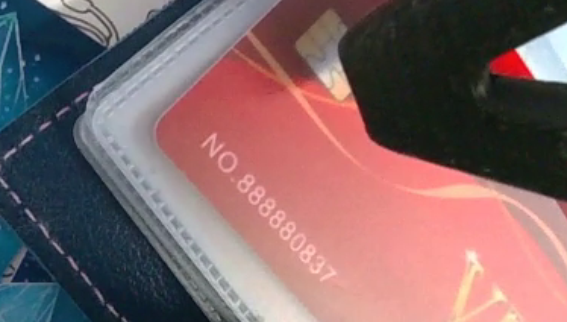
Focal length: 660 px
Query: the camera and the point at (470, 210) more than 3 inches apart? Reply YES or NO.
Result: YES
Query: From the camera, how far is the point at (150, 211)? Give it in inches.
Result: Roughly 3.2 inches.
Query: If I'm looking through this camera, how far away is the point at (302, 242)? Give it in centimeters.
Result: Depth: 9.2 centimeters.
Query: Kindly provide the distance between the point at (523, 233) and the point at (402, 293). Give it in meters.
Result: About 0.025 meters, straight-line.
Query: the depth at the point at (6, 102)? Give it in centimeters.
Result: Somewhere near 8.7 centimeters.
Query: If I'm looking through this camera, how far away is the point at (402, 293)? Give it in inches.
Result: The camera is 3.9 inches from the point at (402, 293).
